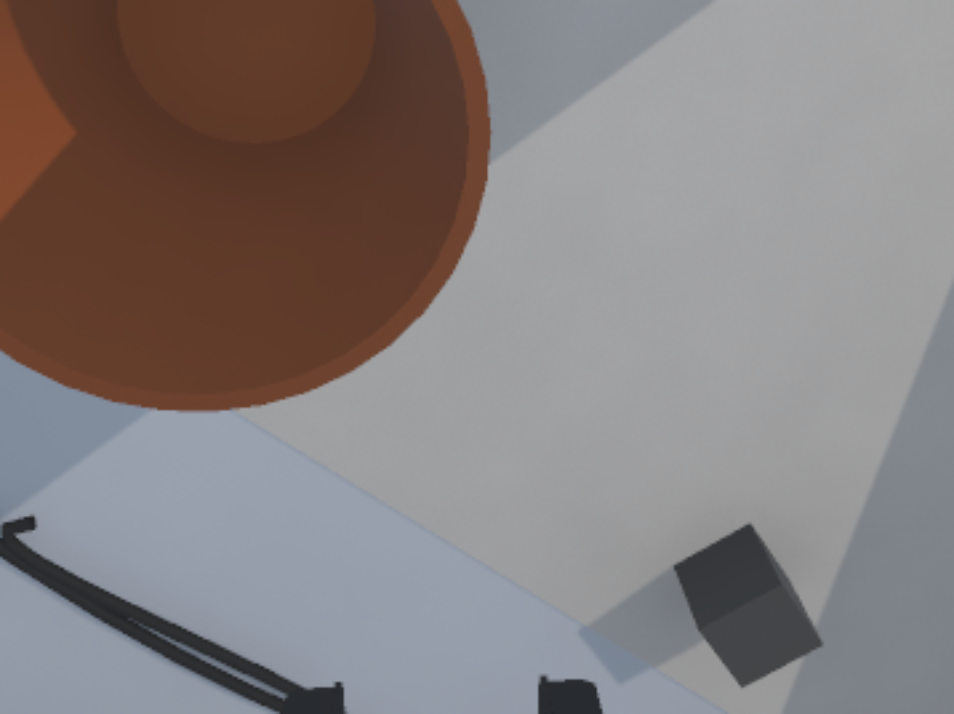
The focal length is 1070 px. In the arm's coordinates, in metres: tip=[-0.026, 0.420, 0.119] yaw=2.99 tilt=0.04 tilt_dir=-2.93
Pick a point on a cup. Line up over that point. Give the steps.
Cup: at (174, 113)
Going straight down, the gripper lands at: (404, 205)
Gap right in the image ≈ -0.047 m
Gap up in the image ≈ 0.024 m
Image right, in the arm's axes = (cos(yaw), sin(yaw)) = (cos(2.99), sin(2.99)) = (-0.989, 0.151)
Image up, in the arm's axes = (-sin(yaw), cos(yaw)) = (-0.151, -0.989)
Move = gap right * image right + gap up * image up = -0.047 * (-0.989, 0.151) + 0.024 * (-0.151, -0.989) = (0.043, -0.031) m
Target = tip + move = (-0.026, 0.420) + (0.043, -0.031) = (0.017, 0.389) m
Length of the move = sqrt(0.043^2 + (-0.031)^2) = 0.053 m
Lined up to begin with (within 0.02 m)? 0.053 >= 0.02, so no
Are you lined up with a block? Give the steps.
Block: at (747, 606)
Going straight down, the gripper lands at: (404, 205)
Gap right in the image ≈ 0.080 m
Gap up in the image ≈ -0.097 m
Image right, in the arm's axes = (cos(yaw), sin(yaw)) = (cos(2.99), sin(2.99)) = (-0.989, 0.151)
Image up, in the arm's axes = (-sin(yaw), cos(yaw)) = (-0.151, -0.989)
Move = gap right * image right + gap up * image up = 0.080 * (-0.989, 0.151) + (-0.097) * (-0.151, -0.989) = (-0.064, 0.108) m
Target = tip + move = (-0.026, 0.420) + (-0.064, 0.108) = (-0.090, 0.528) m
Length of the move = sqrt((-0.064)^2 + 0.108^2) = 0.126 m
Lined up (within 0.02 m)? 0.126 >= 0.02, so no
